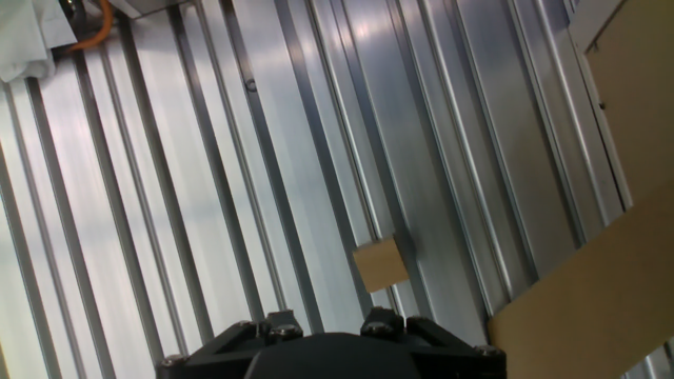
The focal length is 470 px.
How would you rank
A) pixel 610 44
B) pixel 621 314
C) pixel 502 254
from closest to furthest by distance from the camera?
pixel 621 314 → pixel 610 44 → pixel 502 254

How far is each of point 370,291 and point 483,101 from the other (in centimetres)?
16.0

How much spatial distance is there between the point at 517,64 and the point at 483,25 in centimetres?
3.8

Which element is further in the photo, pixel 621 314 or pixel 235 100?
pixel 235 100

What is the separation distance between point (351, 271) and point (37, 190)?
0.243 meters

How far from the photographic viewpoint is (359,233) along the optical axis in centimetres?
34.9

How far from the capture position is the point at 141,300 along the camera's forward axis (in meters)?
0.354

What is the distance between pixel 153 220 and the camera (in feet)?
1.166

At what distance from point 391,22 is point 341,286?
0.198m

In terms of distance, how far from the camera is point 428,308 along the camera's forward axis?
344 mm

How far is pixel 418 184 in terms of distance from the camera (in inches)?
13.70

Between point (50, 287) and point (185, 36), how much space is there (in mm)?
214

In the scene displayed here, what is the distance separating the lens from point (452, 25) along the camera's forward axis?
352mm

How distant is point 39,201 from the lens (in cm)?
35.9

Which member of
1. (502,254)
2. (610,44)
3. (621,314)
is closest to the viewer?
(621,314)

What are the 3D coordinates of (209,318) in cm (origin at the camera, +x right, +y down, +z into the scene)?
(-9.6, 9.8, 35.1)

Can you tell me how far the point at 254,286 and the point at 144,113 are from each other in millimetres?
154

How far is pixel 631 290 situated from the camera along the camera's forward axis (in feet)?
0.646

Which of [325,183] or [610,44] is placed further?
[325,183]

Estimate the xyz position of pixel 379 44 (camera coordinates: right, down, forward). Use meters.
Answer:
(0.029, -0.104, 0.352)

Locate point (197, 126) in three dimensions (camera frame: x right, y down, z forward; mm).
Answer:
(-107, -44, 356)

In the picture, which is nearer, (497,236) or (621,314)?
(621,314)

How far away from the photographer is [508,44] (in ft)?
1.142
